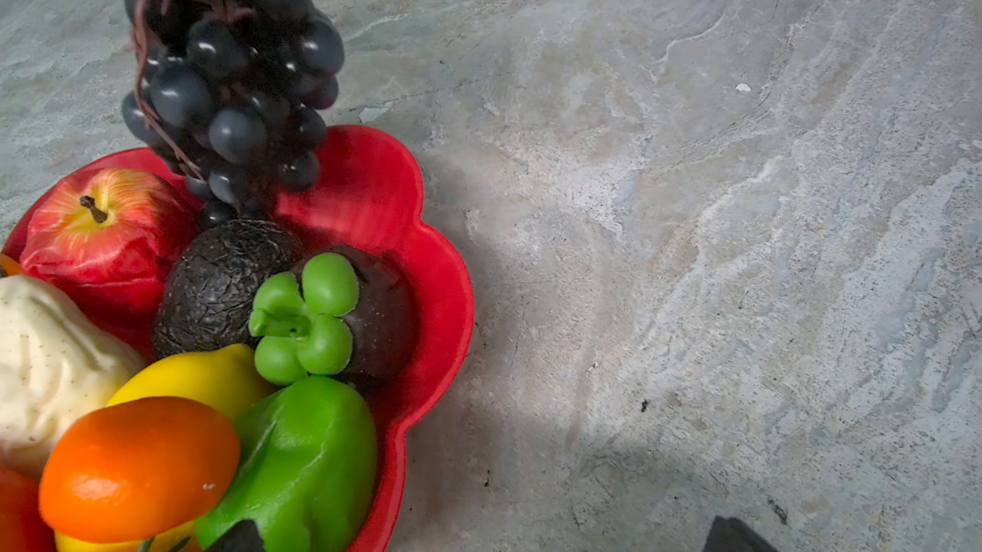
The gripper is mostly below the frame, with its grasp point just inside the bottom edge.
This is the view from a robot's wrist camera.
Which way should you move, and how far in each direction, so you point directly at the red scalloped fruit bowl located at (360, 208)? Left: 6.2 cm / up: 1.4 cm.
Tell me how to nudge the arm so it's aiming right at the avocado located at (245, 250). Left: 10.0 cm / up: 1.3 cm.
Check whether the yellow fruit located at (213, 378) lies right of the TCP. No.
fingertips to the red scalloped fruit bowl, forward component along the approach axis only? 17.2 cm.
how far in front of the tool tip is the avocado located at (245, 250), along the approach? 12.0 cm.
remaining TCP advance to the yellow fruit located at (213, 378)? 7.5 cm.
